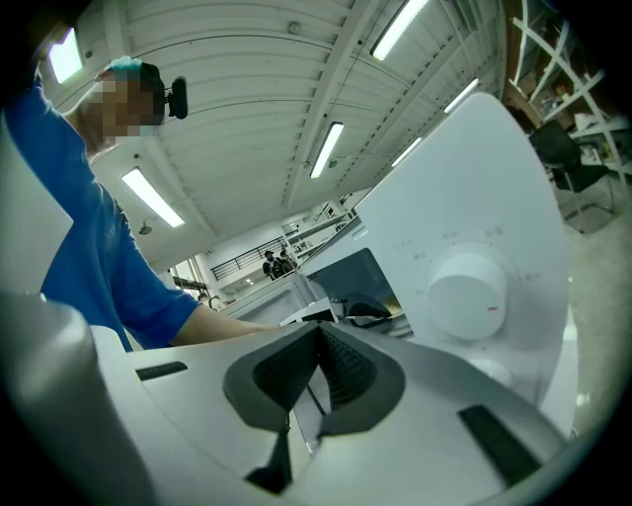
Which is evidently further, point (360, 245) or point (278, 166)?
point (278, 166)

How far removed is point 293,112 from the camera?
1.49 m

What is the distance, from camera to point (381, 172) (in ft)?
13.39

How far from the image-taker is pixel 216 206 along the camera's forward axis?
7.729 feet

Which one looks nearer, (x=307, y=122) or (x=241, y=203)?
(x=307, y=122)

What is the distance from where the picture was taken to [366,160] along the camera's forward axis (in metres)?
3.34

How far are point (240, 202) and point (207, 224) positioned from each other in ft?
2.50

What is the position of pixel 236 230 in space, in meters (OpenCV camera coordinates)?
(-1.789, -0.435, 3.093)

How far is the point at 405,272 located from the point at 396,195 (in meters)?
0.05

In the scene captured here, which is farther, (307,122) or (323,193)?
(323,193)

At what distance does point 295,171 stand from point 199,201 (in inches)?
68.93

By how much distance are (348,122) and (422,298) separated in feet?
9.70

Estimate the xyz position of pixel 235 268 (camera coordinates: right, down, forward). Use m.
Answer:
(-2.089, 0.471, 3.561)

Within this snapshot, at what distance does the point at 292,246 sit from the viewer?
10.231 feet

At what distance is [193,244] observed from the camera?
2.65 m

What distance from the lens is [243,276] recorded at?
3539 millimetres

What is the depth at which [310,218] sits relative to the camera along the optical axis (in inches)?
150.59

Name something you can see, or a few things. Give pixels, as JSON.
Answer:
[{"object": "white dial", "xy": [465, 294]}]
